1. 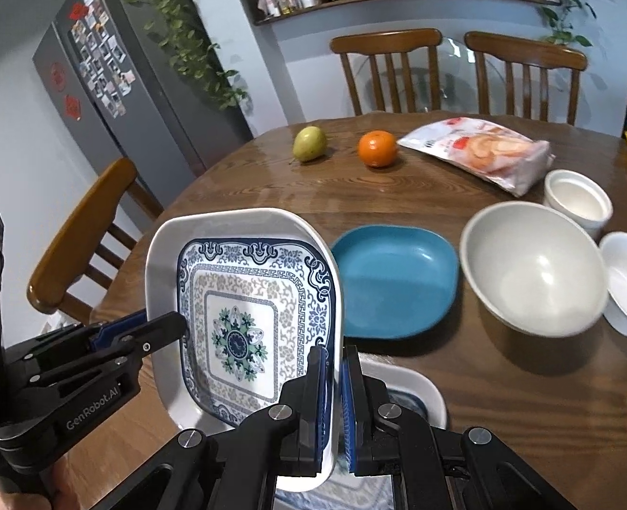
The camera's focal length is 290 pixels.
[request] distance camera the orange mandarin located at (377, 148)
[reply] 400 mm
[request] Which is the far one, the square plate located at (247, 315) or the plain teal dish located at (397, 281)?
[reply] the plain teal dish
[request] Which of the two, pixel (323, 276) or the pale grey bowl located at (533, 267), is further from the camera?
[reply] the pale grey bowl located at (533, 267)
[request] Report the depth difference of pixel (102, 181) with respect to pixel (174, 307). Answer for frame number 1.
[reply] 360 mm
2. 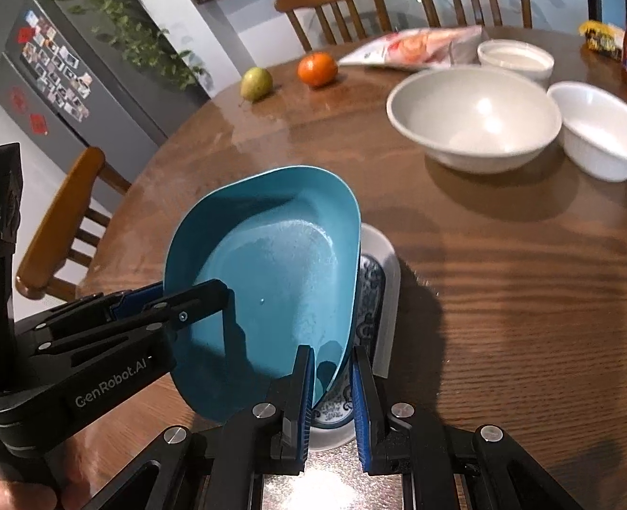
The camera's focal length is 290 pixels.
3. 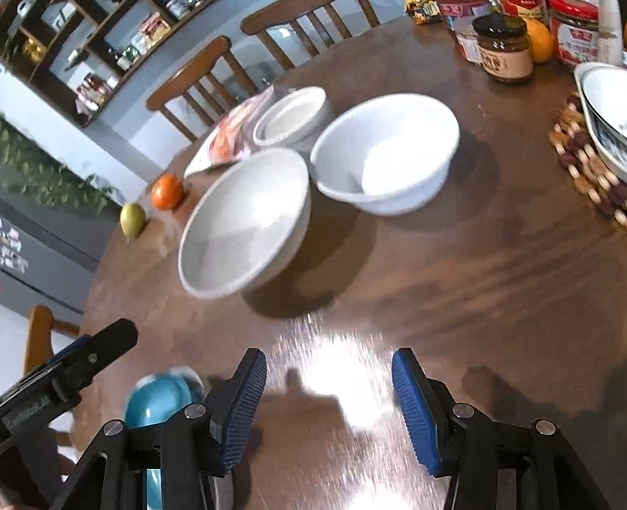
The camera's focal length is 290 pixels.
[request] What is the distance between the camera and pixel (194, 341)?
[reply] 277 mm
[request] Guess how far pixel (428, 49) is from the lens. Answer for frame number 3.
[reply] 329 mm
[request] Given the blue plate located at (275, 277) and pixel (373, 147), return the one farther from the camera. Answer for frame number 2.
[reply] pixel (373, 147)
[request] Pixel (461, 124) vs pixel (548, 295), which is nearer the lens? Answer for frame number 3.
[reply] pixel (548, 295)
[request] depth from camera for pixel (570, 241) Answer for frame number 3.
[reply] 138 mm
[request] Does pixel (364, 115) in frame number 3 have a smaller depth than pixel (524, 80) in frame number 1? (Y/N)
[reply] Y
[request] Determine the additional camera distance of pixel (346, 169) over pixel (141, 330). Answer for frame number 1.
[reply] 306 mm
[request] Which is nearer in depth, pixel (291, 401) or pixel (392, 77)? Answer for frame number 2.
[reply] pixel (291, 401)
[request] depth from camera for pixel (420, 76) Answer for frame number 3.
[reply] 301 mm
